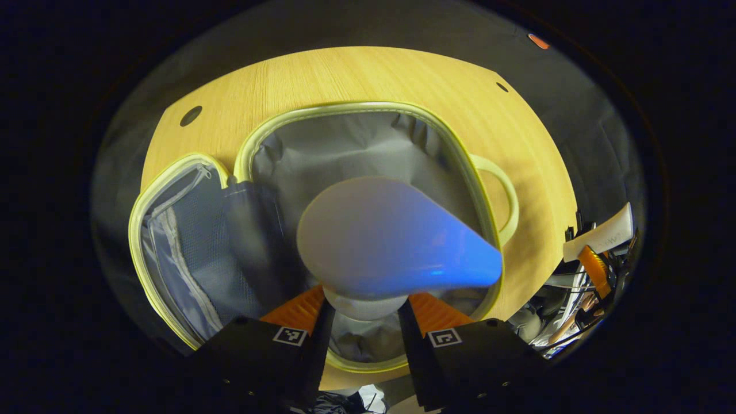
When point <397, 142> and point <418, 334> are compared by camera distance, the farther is point <397, 142>.
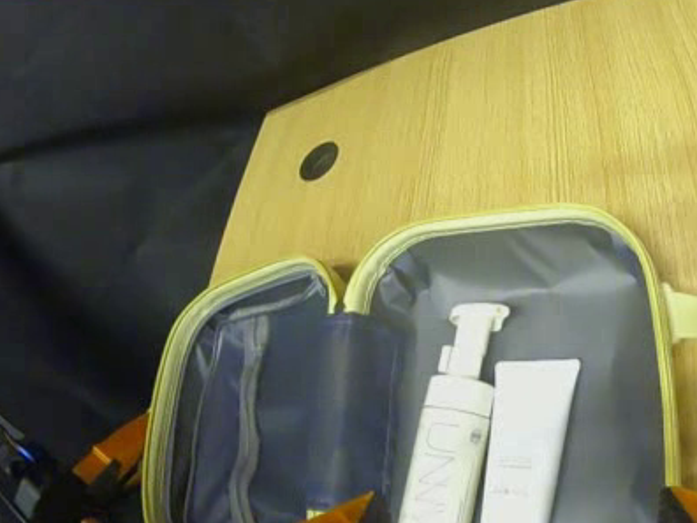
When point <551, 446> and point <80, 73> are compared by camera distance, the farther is point <80, 73>.
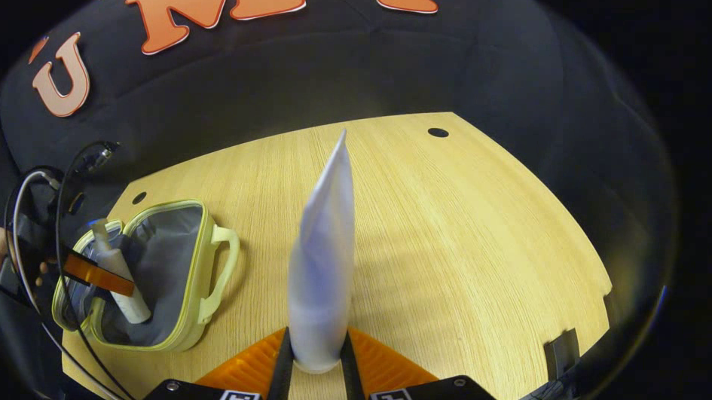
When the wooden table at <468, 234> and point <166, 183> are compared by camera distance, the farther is point <166, 183>.
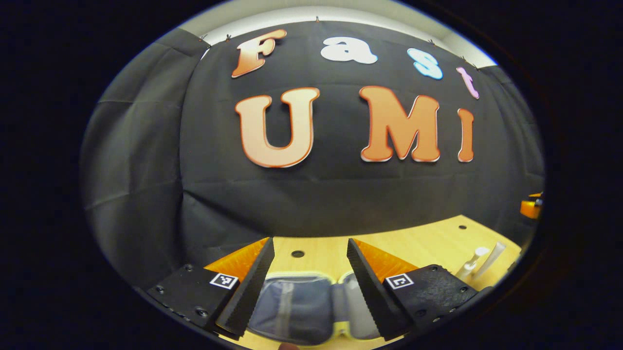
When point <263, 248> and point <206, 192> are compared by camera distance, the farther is point <206, 192>.
